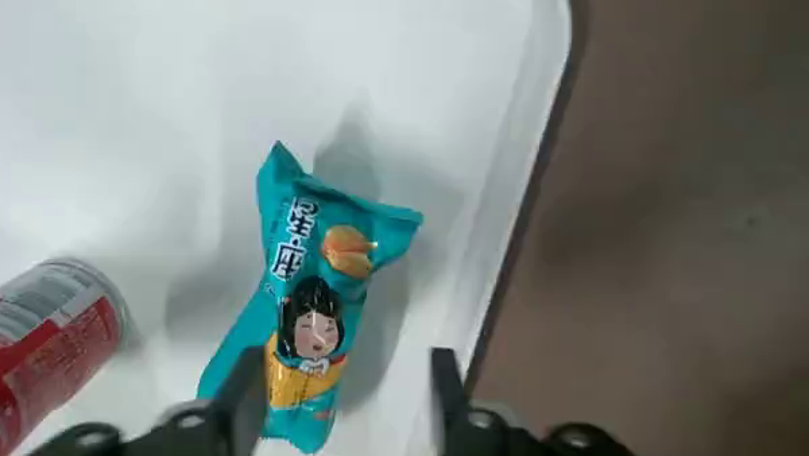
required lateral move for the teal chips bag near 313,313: Left.
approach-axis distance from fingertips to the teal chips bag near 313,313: 0.013 meters.
